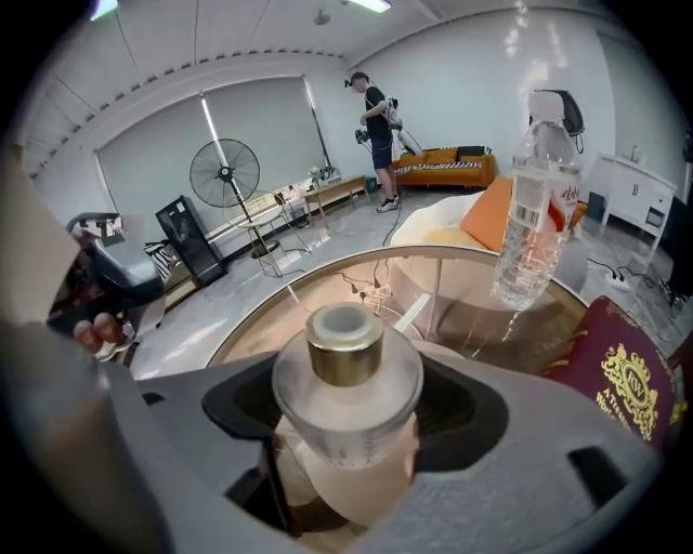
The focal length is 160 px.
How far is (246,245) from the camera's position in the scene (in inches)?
88.76

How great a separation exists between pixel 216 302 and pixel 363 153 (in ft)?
11.844

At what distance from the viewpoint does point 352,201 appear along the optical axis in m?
2.840

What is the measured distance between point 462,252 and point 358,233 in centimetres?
143.4

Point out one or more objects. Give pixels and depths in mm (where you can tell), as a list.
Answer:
- standing person (376, 109)
- container (347, 399)
- fan (224, 174): 1413 mm

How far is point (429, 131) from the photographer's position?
6.857ft

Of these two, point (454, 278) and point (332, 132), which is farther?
point (332, 132)

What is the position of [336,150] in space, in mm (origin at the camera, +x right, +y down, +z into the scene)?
(-241, -2272, 2615)

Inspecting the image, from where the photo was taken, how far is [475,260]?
0.268 meters

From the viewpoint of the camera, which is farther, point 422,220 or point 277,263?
point 277,263

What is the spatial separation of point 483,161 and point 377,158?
1.382 m

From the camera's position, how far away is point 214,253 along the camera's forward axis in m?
1.710

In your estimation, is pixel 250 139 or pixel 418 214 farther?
pixel 250 139

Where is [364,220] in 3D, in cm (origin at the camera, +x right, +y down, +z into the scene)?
(18.6, -64.9, 194.1)

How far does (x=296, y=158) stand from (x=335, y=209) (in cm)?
116.9

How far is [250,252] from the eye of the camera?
220.0 cm

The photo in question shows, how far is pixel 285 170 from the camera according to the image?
7.989ft

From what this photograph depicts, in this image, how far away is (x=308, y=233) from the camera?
6.999 feet
